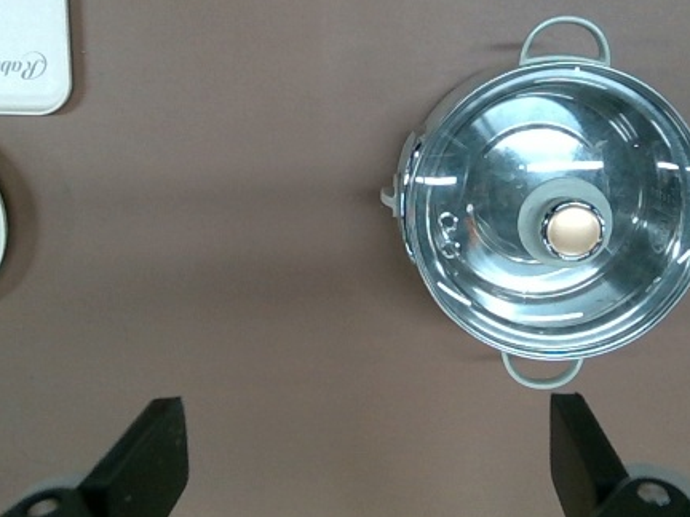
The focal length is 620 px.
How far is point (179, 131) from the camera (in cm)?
62.5
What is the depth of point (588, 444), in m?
0.12
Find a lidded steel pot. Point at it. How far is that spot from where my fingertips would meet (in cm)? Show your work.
Where the fingertips would meet: pixel (369, 406), depth: about 16.4 cm
Lidded steel pot: pixel (563, 214), depth: about 43.7 cm
Forward = object depth - fingertip depth = 43.7 - 16.4 = 27.3 cm
Right of the fingertips: about 11.9 cm
Down from the fingertips: about -3.6 cm
Straight-line distance = sqrt(forward^2 + right^2 + down^2) = sqrt(27.3^2 + 11.9^2 + (-3.6)^2) = 30.0 cm
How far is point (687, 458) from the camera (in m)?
0.66
